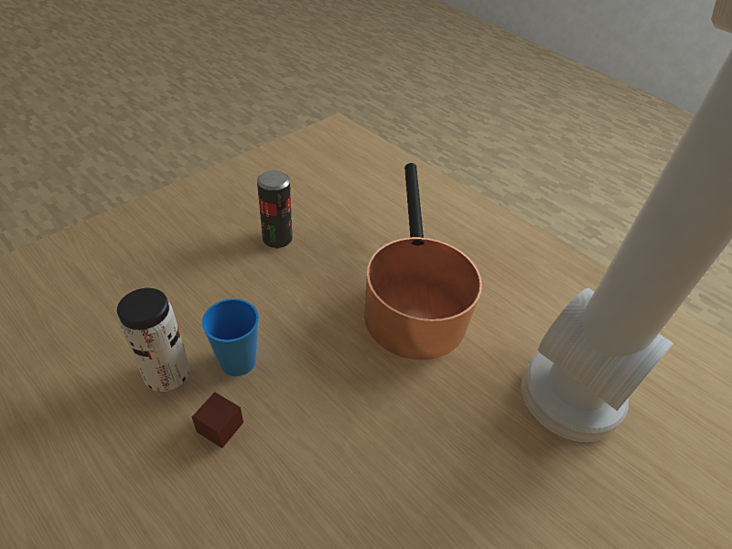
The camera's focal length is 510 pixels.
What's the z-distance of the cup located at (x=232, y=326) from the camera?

72.7 centimetres

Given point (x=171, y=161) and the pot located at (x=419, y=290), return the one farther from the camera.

point (x=171, y=161)

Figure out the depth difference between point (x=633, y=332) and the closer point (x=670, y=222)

9.5 centimetres

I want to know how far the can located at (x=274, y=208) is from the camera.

84.3 centimetres

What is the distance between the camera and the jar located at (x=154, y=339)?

61.5 centimetres

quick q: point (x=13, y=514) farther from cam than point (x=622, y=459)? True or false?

false

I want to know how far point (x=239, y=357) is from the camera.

68.5 centimetres

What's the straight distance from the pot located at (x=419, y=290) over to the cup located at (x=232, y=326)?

31.2 centimetres

